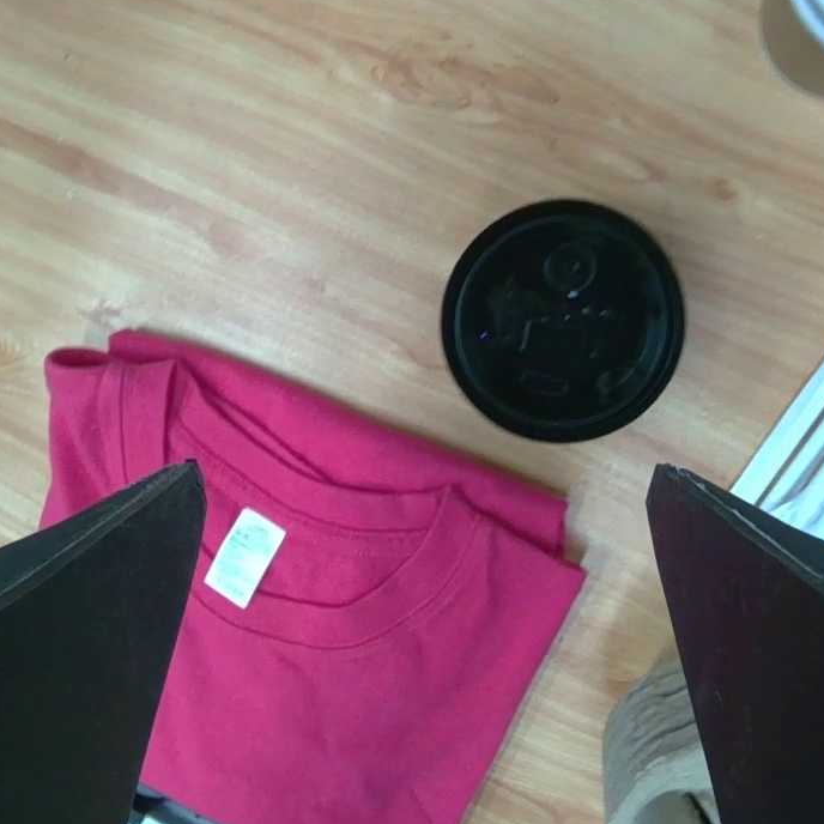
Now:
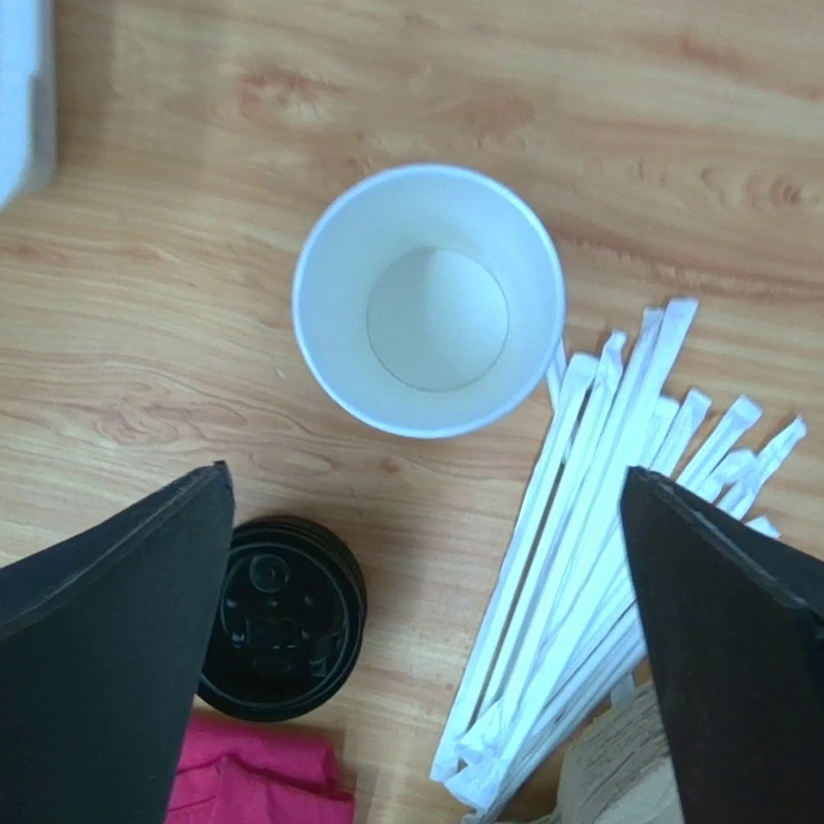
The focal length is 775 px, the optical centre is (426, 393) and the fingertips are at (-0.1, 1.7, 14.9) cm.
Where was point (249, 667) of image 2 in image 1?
[517, 380]
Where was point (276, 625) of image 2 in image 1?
[561, 333]
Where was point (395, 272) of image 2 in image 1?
out of view
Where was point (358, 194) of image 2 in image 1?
out of view
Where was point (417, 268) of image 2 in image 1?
out of view
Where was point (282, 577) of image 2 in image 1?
[585, 273]
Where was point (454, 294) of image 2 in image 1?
out of view
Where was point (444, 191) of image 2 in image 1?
out of view
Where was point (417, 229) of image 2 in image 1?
out of view
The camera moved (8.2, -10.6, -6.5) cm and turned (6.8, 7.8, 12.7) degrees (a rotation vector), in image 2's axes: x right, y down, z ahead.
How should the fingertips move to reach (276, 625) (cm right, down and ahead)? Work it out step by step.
Match in image 1: (561, 333)
Lens distortion: small
Corrected for the turn = (561, 333) rotated by (-6.8, -7.8, -12.7) degrees = (449, 409)
Parallax in y = 409 − 625 = -216 px
Pixels from centre = 409 − 393 = 16 px
Depth = (focal length × move down − pixels from centre × move ahead) / parallax = (775 × (-10.6) − 16 × (-6.5)) / (-216) = (-8215 − (-104)) / (-216) = -8111 / (-216) = 37.6 cm
Right of the camera = (x − centre x) × depth / focal length = (276 − 426) × 37.6 / 775 = -7.3 cm
Down from the camera = (y − centre y) × depth / focal length = (625 − 393) × 37.6 / 775 = 11.3 cm
From the fingertips = (right, down, depth) − fingertips = (-7.3, 11.3, 37.6) − (-0.1, 1.7, 14.9) = (-7.2, 9.6, 22.7) cm
If I closed now, would that point be between the fingertips? no
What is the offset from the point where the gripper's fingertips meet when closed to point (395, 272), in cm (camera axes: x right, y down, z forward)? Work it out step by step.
Match in image 1: out of view, so can't triangulate
Depth by eye ≈ 31.2 cm
Right of the camera = (x − centre x) × depth / focal length = (395 − 426) × 31.2 / 775 = -1.2 cm
Down from the camera = (y − centre y) × depth / focal length = (272 − 393) × 31.2 / 775 = -4.9 cm
From the fingertips = (right, down, depth) − fingertips = (-1.2, -4.9, 31.2) − (-0.1, 1.7, 14.9) = (-1.1, -6.6, 16.3) cm
If I closed now, would that point be between the fingertips? no
